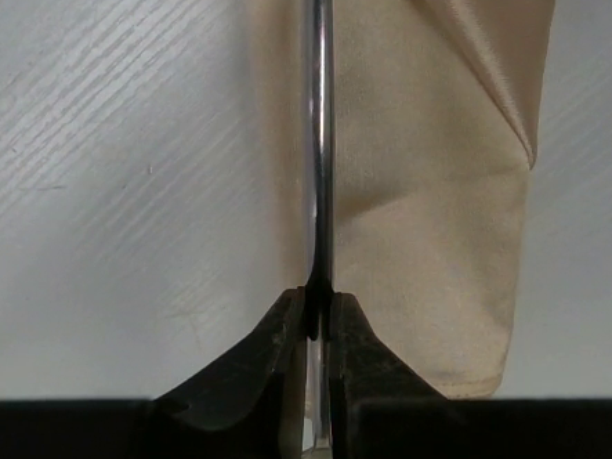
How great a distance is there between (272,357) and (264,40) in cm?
9.8

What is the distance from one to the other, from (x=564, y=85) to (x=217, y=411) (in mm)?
152

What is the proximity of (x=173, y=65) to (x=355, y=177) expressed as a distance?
63mm

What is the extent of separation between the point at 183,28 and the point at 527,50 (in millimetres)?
96

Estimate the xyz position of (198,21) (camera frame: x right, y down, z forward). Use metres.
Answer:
(-0.030, -0.058, 0.154)

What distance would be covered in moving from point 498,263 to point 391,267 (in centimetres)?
4.0

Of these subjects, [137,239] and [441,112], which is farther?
[137,239]

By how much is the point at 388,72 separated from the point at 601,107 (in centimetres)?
7.5

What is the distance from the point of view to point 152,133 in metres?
0.17

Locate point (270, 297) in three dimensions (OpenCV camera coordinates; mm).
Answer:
(-13, 25, 199)

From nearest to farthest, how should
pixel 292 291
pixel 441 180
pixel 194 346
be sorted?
pixel 292 291, pixel 441 180, pixel 194 346

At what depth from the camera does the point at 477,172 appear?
0.564 ft

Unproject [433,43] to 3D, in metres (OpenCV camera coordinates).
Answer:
(0.035, -0.051, 0.147)

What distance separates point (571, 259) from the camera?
19.9 cm

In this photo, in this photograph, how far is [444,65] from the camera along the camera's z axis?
0.15 m

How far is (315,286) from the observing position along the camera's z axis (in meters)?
0.14

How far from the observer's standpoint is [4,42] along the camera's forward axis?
154 mm

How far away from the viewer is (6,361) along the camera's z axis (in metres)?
0.20

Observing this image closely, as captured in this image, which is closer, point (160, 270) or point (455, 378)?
point (160, 270)

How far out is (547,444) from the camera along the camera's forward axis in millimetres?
31

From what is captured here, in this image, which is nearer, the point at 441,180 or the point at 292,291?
the point at 292,291

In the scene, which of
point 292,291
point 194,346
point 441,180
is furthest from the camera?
point 194,346

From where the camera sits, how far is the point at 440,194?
0.17 meters
